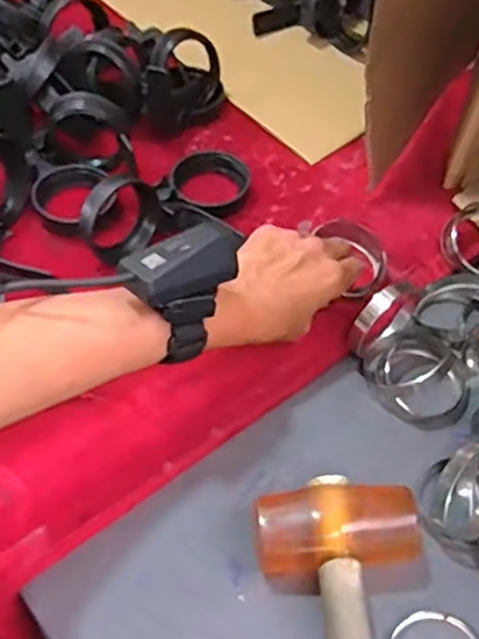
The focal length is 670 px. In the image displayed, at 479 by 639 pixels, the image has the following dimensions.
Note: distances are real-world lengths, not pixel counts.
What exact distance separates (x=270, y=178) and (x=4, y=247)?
0.251 m

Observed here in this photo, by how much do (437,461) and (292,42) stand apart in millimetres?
513

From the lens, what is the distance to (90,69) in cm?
66.4

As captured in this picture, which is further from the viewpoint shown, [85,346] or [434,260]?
[434,260]

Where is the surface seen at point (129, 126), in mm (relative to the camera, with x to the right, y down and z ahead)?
(-102, -175, 671)

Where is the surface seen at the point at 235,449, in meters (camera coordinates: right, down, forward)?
(-0.003, 0.101, 0.509)

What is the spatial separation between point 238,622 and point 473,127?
448mm

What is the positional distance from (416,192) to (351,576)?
398 mm

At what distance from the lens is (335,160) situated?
69.4cm

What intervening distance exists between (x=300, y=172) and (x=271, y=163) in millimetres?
29

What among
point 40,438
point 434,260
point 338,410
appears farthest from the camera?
point 434,260

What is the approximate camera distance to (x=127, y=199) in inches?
24.09

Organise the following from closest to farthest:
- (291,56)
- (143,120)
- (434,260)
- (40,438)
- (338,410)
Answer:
1. (40,438)
2. (338,410)
3. (434,260)
4. (143,120)
5. (291,56)

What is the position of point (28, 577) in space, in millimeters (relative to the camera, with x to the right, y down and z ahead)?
(-142, 174, 434)

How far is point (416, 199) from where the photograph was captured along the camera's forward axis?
66.4 centimetres

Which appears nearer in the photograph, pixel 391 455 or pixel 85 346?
pixel 85 346

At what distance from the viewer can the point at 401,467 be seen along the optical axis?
0.503 m

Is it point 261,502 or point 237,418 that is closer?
point 261,502

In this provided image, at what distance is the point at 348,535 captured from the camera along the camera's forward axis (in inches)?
16.57

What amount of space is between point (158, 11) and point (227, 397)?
481 mm

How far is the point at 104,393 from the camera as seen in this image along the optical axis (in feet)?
1.672

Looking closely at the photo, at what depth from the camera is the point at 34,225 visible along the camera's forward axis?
61.0cm

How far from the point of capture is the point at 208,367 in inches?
21.10
